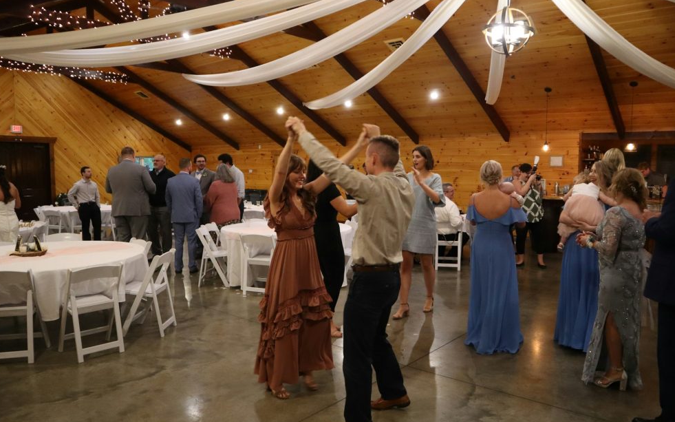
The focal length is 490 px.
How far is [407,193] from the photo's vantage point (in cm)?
258

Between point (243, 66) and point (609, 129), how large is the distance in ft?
27.9

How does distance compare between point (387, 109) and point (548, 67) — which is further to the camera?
point (387, 109)

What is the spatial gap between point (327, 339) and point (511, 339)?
165 cm

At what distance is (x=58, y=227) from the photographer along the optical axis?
1064 cm

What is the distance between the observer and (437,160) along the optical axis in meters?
12.9

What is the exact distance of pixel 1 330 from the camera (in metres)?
4.58

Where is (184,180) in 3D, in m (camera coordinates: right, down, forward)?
(-2.13, -0.42, 6.80)

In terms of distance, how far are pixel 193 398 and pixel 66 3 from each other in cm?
1020

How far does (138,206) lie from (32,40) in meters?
3.49

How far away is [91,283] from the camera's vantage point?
4.13 m

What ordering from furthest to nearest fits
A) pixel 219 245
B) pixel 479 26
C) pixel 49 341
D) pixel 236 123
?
1. pixel 236 123
2. pixel 479 26
3. pixel 219 245
4. pixel 49 341

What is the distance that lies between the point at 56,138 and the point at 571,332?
14737mm

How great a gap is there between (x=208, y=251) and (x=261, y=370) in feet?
10.8

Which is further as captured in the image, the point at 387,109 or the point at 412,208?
the point at 387,109

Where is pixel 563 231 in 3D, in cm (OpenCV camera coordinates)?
(185, 17, 399)

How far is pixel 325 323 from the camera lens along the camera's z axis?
3.32 meters

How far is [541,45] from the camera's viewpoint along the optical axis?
342 inches

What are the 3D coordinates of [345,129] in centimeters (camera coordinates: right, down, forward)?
(21, -231, 1380)

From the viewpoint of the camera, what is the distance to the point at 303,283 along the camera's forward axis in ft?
10.5

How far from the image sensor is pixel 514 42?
4.00 m

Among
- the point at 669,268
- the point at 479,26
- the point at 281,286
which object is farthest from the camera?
the point at 479,26

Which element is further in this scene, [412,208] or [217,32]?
[217,32]
